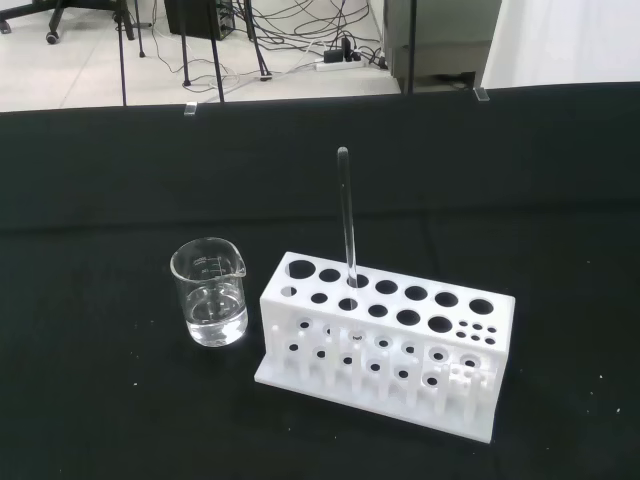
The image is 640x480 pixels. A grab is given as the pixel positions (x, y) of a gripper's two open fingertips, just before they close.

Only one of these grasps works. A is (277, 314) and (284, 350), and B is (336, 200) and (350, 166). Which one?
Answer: B

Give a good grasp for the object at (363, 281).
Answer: [[317, 195], [372, 174]]

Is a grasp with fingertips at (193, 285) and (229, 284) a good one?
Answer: No

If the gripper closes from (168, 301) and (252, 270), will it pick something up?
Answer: Yes

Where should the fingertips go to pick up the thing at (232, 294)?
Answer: [[165, 289], [253, 270]]

